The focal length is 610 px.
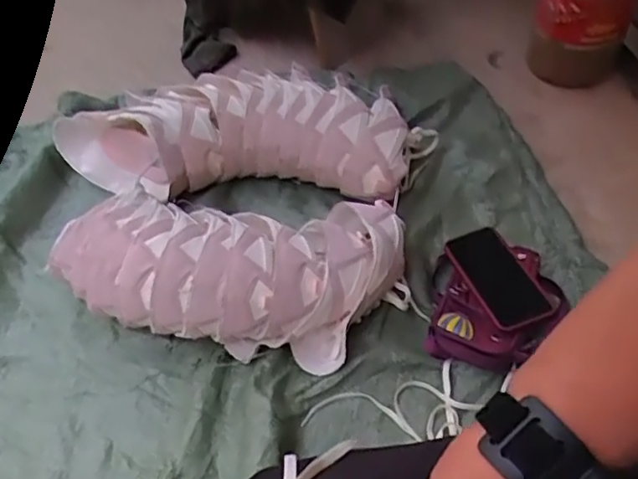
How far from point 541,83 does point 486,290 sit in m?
0.525

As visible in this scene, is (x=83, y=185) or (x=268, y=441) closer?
(x=268, y=441)

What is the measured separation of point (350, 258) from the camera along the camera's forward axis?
76.8cm

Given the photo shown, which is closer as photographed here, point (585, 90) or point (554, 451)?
point (554, 451)

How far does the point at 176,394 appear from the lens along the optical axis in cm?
77.5

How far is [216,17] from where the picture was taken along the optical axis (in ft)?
4.042

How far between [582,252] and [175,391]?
59.6cm

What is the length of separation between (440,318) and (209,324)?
0.297 meters

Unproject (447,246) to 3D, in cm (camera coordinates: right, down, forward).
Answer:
(18.5, 1.0, 87.6)

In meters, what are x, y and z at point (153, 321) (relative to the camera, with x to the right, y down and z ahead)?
(-0.204, 0.101, 0.754)

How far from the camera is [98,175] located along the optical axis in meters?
0.988

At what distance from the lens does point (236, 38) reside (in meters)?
1.220

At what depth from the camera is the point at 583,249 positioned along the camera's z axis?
0.885 meters

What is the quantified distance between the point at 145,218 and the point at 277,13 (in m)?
0.549

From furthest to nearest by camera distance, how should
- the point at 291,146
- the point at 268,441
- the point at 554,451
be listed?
the point at 291,146 → the point at 268,441 → the point at 554,451

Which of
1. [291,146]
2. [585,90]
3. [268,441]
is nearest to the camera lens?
[268,441]

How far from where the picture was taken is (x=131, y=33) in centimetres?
112.3

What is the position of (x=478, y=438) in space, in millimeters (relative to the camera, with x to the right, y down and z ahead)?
(74, 93, 284)

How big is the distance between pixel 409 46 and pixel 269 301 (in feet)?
2.646

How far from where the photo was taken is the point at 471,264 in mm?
835

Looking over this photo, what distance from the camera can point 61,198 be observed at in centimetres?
97.3

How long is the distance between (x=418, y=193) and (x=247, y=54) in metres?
0.489

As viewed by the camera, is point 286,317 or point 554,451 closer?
point 554,451
